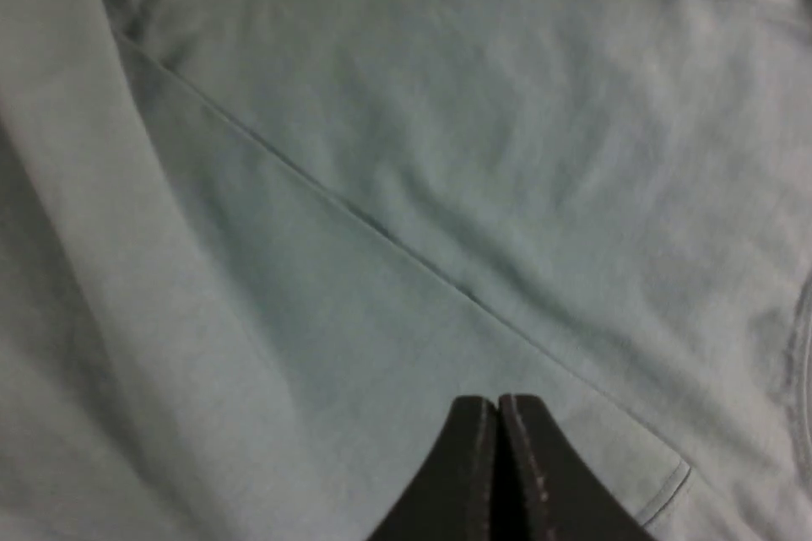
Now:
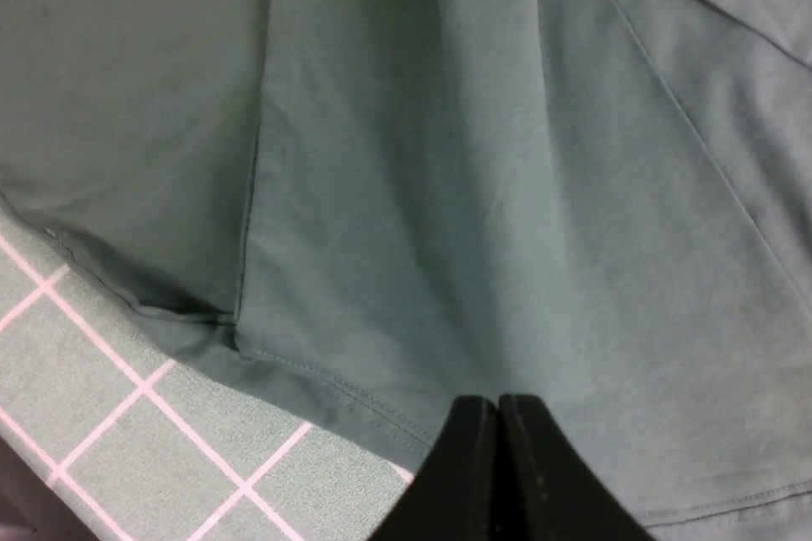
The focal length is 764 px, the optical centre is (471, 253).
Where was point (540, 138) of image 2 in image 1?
[214, 308]
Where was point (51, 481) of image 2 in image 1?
out of view
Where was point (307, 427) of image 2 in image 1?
out of view
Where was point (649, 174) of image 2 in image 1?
[352, 291]
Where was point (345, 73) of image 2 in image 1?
[1, 316]
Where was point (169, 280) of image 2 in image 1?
out of view
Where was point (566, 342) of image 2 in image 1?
[319, 499]
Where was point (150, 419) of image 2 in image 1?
out of view
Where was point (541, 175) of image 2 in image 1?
[229, 343]
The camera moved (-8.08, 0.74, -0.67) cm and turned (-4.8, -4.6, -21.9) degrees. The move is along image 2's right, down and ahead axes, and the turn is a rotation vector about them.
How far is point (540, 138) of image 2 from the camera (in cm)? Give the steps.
In image 1: (214, 308)
Lens distortion: small
Without the rotation = (214, 308) rotated by (4.8, 4.6, 21.9) degrees = (289, 159)
Parallax in x = 289 - 540 = -251 px
Pixels from centre = 289 - 471 = -182 px
Depth = (focal length × move right - pixels from centre × move ahead) / parallax = (764 × (-8.08) - (-182) × (-0.67)) / (-251) = (-6173.12 - 121.94) / (-251) = -6295.06 / (-251) = 25.1 cm
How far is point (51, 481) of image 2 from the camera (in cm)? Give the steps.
In image 1: out of view, so can't triangulate
Estimated depth ≈ 25.6 cm
